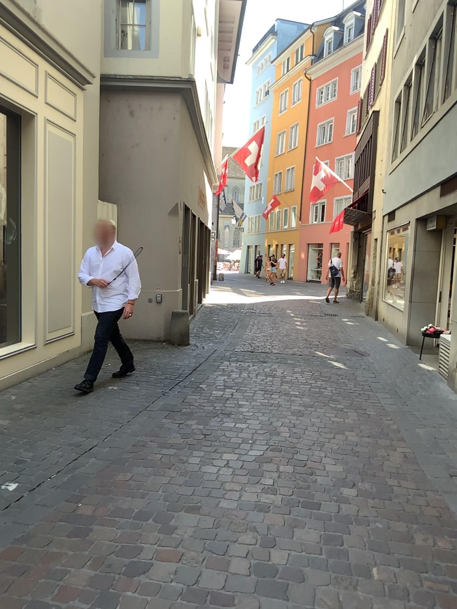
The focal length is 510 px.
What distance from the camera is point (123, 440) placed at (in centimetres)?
385

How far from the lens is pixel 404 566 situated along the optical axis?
237 centimetres

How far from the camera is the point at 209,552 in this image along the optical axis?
2.40 meters

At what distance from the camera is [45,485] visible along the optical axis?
307 centimetres

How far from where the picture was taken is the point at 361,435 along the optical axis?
4152 millimetres

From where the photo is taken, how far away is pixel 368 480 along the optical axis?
329 cm

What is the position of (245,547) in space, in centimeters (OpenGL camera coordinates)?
(8, -118, -245)

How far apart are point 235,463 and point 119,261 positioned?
93.3 inches

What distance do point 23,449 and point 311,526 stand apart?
209 centimetres

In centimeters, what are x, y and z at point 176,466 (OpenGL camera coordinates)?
(-35, -109, -338)

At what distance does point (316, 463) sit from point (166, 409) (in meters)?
1.64

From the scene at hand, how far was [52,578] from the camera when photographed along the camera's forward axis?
86.0 inches

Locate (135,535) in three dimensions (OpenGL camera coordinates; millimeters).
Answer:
(-465, -1154, -2521)

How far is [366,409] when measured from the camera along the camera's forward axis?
490 centimetres

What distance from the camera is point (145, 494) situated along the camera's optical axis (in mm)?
2959
